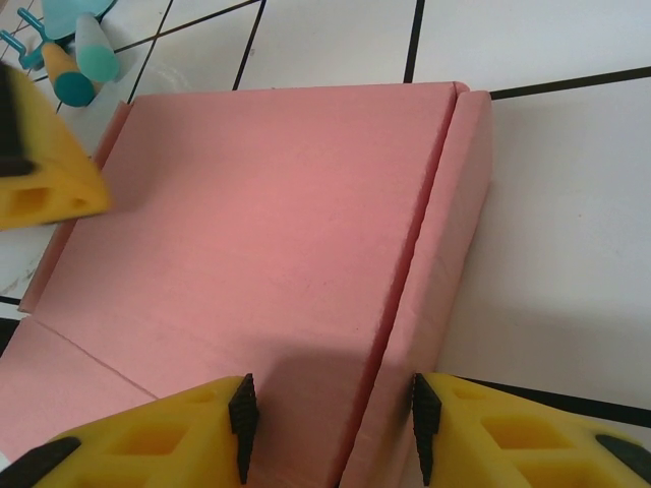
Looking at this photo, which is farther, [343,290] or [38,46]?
[38,46]

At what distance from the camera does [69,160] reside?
0.362 feet

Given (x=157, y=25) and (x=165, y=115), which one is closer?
(x=165, y=115)

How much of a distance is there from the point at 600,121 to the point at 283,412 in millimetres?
125

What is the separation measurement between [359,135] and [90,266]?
113 mm

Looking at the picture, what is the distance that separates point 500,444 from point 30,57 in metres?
0.485

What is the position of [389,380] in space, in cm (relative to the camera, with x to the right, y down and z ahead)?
(1.4, 2.9, 8.8)

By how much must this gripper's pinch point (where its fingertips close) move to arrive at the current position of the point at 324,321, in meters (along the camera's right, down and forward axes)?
(-0.002, -0.016, 0.005)

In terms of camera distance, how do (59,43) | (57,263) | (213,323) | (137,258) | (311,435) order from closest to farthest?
(311,435)
(213,323)
(137,258)
(57,263)
(59,43)

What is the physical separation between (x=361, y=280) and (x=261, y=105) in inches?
3.05

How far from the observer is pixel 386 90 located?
0.378 feet

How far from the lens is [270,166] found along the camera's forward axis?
0.414 feet

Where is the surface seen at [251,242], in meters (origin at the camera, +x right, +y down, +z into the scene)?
(-0.022, -0.002, 0.119)

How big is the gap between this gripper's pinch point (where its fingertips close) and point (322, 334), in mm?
14

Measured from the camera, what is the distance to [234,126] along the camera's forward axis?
0.464ft

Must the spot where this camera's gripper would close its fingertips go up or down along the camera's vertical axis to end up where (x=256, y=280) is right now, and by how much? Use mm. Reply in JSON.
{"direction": "up", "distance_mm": 25}

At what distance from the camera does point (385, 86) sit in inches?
4.56

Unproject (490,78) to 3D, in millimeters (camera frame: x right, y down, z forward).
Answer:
(60, -62, 146)

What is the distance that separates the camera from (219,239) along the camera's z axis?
125 millimetres

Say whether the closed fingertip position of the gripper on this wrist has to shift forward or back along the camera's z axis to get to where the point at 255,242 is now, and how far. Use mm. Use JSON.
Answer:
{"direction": "forward", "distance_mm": 25}

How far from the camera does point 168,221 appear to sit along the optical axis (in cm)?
14.0

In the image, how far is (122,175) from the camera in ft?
0.534

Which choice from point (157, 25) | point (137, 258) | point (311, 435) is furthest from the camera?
point (157, 25)

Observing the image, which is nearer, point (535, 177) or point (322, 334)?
point (322, 334)

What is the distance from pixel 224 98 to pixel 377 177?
0.078m

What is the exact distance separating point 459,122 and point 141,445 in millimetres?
100

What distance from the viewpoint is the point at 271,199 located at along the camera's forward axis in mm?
121
